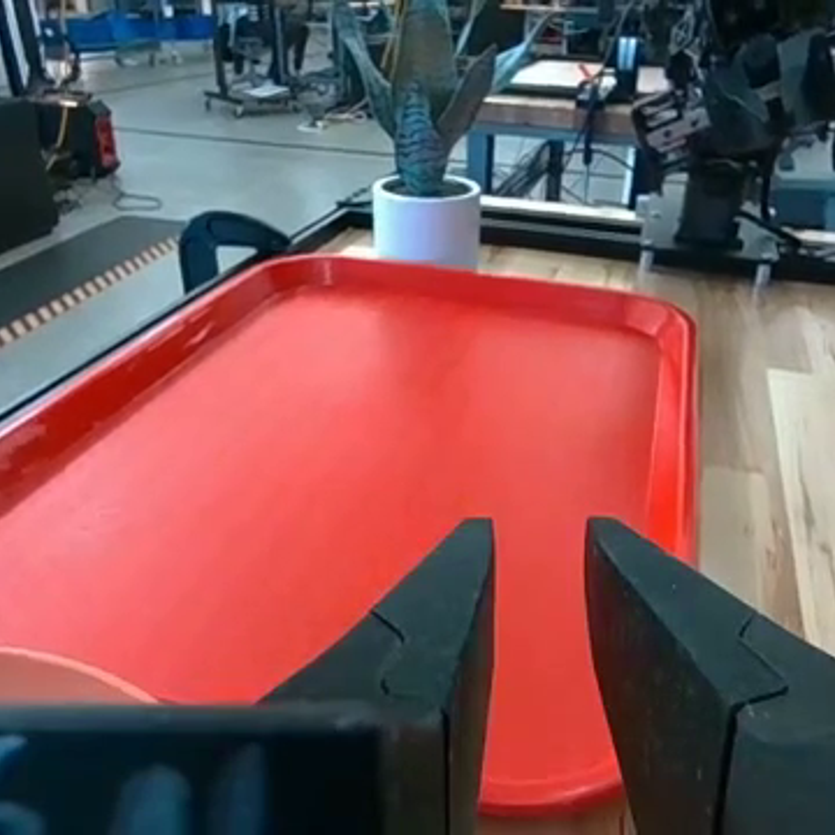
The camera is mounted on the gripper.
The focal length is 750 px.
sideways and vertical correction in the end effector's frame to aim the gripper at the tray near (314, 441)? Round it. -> left: 11 cm, down: 10 cm
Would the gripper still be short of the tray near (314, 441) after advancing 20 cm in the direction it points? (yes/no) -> yes
